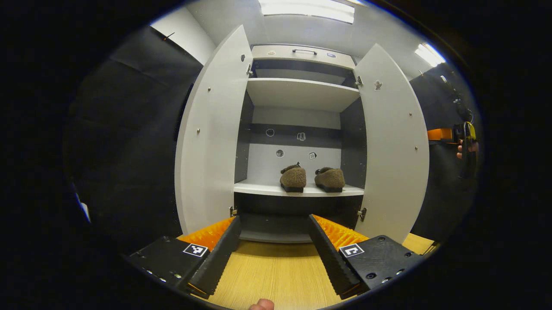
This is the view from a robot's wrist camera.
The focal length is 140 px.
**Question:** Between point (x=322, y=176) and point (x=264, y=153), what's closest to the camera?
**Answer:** point (x=322, y=176)

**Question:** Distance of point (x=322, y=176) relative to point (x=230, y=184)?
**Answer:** about 0.306 metres

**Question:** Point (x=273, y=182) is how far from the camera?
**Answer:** about 0.687 metres

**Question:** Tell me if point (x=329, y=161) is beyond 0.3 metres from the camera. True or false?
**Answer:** true

